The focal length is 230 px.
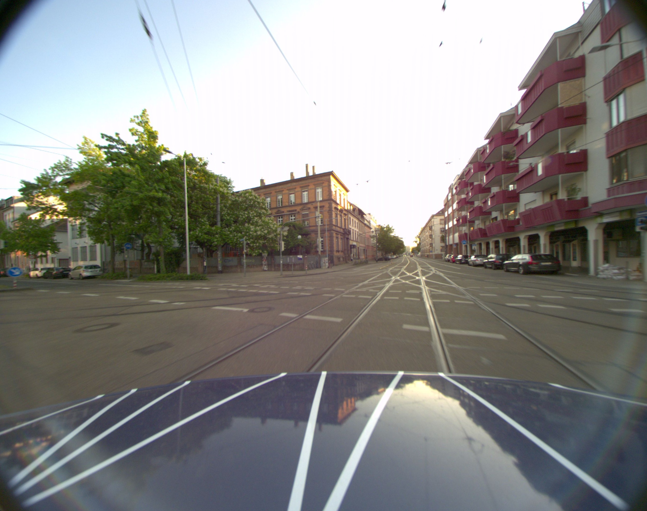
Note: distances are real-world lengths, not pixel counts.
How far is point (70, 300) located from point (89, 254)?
34410mm

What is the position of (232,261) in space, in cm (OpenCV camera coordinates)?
(-1002, 38, 2470)

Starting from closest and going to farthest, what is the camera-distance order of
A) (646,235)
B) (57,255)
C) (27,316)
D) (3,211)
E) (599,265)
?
1. (27,316)
2. (646,235)
3. (599,265)
4. (57,255)
5. (3,211)

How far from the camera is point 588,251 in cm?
1331

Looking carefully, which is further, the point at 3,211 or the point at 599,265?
the point at 3,211

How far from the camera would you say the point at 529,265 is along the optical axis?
15.2m

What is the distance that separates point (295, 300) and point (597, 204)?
1520 centimetres

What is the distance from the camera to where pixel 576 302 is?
285 inches

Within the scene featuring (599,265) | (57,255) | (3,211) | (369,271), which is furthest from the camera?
(3,211)

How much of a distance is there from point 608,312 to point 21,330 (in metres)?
15.5

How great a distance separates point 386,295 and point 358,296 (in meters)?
1.19

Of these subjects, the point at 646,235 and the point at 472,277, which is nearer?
the point at 646,235

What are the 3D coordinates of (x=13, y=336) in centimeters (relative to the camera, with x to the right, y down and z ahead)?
(-750, 189, 547)

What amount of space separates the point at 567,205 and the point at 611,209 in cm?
355

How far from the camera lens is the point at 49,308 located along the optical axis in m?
8.79

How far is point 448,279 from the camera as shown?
14.4 metres

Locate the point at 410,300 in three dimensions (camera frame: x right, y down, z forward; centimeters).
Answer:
(320, 156, 845)

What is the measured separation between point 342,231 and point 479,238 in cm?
2147

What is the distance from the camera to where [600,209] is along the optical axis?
1087cm

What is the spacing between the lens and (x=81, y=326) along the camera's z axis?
6.18m

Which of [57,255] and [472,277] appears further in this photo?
[57,255]

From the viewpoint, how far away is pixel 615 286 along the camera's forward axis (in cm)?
1028

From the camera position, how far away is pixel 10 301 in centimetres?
1087
